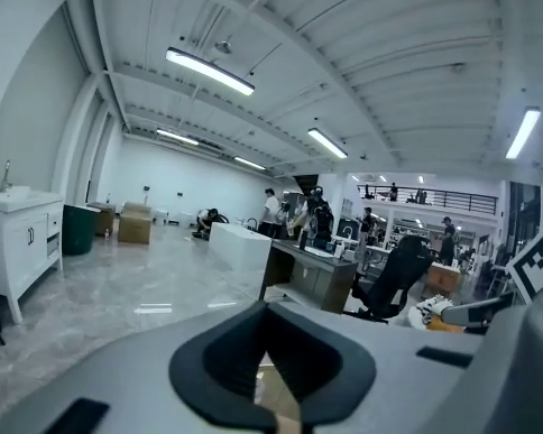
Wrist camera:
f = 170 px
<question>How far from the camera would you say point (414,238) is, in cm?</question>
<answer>120.2 cm</answer>
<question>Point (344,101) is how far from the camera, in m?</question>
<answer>2.220 m</answer>
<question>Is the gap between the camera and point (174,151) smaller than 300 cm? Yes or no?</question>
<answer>no</answer>
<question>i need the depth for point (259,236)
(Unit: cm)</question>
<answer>324.4 cm</answer>
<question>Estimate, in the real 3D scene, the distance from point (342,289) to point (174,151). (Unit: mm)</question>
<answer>5476 mm</answer>
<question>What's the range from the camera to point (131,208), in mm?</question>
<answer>2804 mm</answer>
